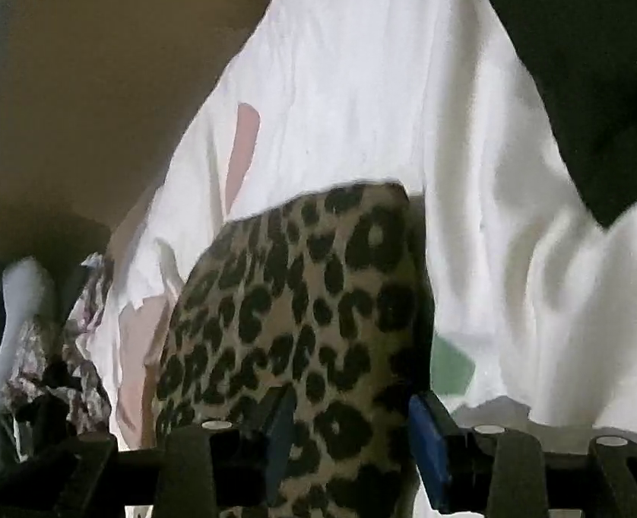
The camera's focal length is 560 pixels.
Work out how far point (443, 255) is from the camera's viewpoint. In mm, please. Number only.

191

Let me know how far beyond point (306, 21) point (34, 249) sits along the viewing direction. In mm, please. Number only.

547

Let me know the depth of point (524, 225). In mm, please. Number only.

164

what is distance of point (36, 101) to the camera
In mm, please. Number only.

533

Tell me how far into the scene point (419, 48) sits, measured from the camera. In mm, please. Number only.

226

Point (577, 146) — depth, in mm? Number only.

151

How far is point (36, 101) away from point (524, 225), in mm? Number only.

540

